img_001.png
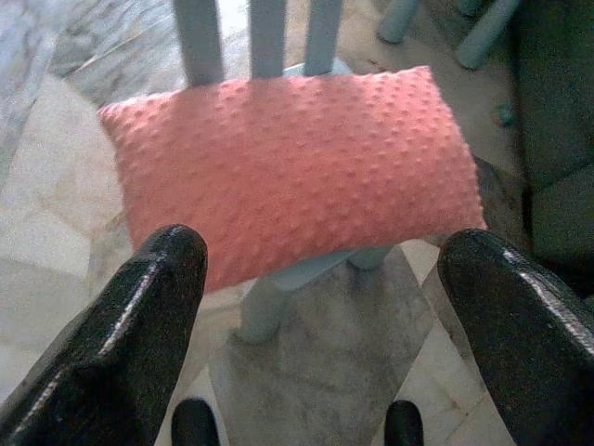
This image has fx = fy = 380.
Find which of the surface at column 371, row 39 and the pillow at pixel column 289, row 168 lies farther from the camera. the surface at column 371, row 39
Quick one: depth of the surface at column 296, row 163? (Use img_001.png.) approx. 0.382 m
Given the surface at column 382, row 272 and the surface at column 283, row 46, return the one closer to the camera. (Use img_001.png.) the surface at column 283, row 46
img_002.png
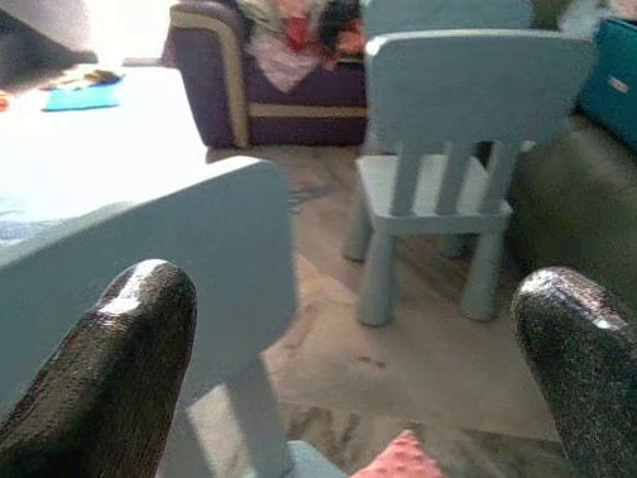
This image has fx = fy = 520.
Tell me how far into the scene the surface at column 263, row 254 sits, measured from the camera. approx. 0.483 m
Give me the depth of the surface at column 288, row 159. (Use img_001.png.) approx. 0.382 m
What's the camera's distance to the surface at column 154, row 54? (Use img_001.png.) approx. 0.874 m
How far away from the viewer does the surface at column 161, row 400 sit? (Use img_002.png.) approx. 0.084 m
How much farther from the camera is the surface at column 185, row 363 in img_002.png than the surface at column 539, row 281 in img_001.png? 0.030 m
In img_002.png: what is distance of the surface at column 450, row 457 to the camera approx. 0.906 m
